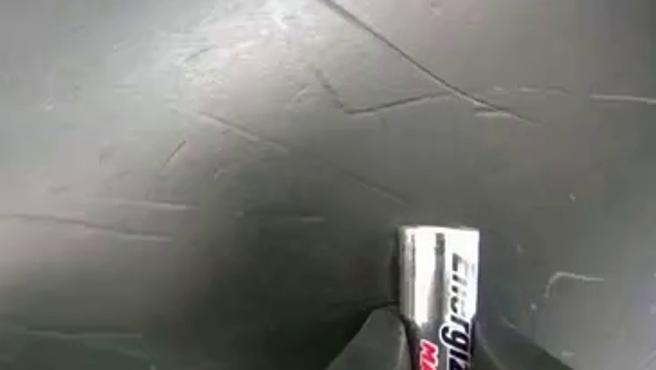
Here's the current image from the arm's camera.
Relative to the camera, the point at (118,143) sits at a depth of 9 centimetres.
Relative to the camera, the single silver-and-black battery located at (438,343) sits at a depth of 9 centimetres.
Relative to the camera, the point at (256,55) sits at a depth of 9 centimetres.
Relative to the camera, the point at (608,105) sits at a depth of 10 centimetres.
Relative to the camera, the point at (451,161) sits at a depth of 10 centimetres.
Relative to the camera, the point at (395,136) sits at a depth of 10 centimetres.
